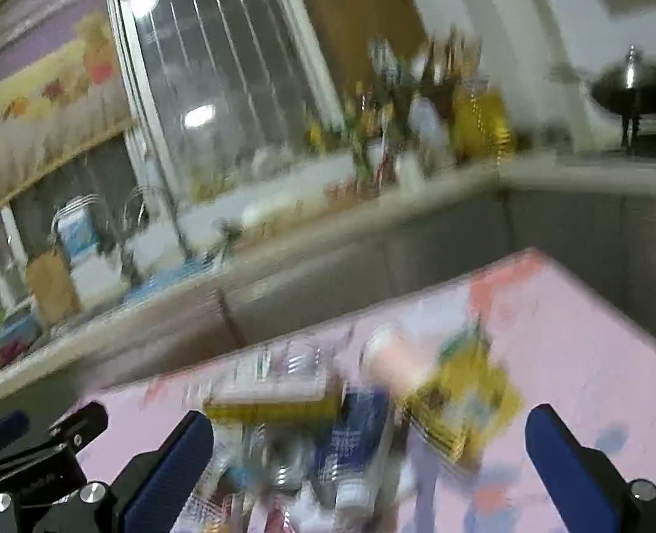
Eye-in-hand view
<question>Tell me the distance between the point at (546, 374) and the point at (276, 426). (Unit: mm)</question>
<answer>Close to 273 mm.</answer>
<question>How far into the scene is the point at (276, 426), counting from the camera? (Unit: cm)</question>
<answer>30.8 cm.</answer>
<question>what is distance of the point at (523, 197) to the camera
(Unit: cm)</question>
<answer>Roughly 83.2 cm.</answer>
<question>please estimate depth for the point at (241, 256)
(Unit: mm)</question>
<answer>Depth: 866 mm.</answer>
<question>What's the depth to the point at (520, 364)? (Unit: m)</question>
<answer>Its depth is about 0.359 m.</answer>
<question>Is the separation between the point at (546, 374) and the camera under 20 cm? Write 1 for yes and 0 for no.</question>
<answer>0</answer>
